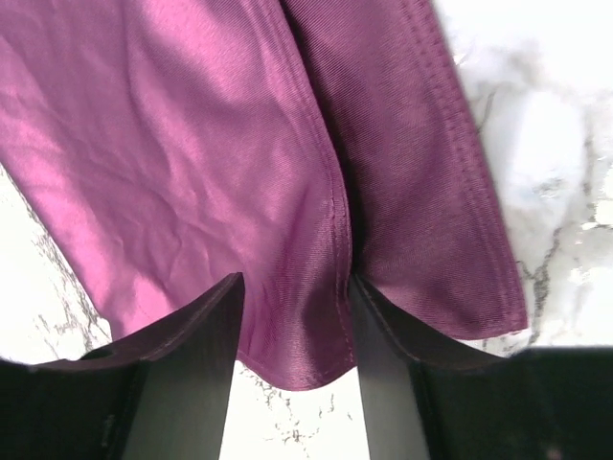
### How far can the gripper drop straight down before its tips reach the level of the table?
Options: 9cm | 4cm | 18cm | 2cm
2cm

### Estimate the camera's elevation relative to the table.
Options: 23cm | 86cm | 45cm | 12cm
12cm

